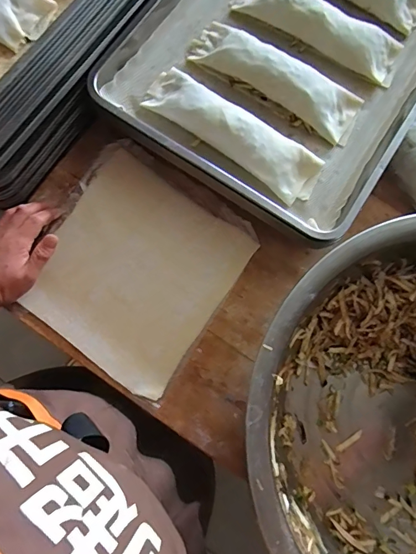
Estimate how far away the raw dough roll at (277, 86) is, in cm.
57.6
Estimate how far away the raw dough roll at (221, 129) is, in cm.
55.3
